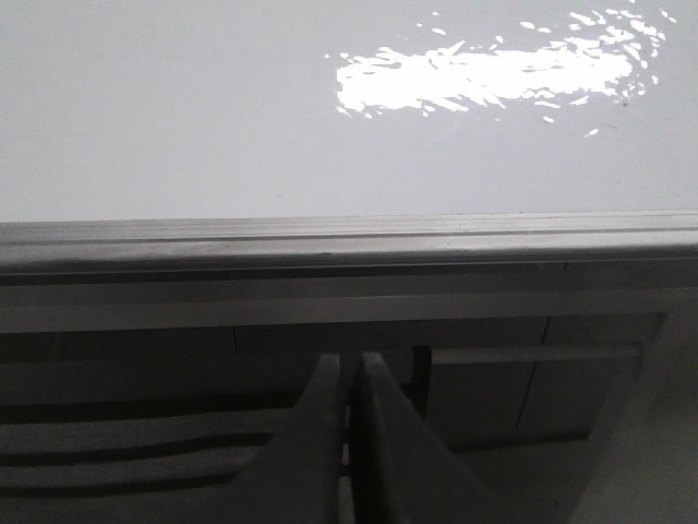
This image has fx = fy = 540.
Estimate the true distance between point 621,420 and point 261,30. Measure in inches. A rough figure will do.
The distance is about 15 in.

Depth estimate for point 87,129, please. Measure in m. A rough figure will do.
Depth: 0.25 m.

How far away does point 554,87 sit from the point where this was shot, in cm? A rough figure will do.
Somewhere near 27 cm.

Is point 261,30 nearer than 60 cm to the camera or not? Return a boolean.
True

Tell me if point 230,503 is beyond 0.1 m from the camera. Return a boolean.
False

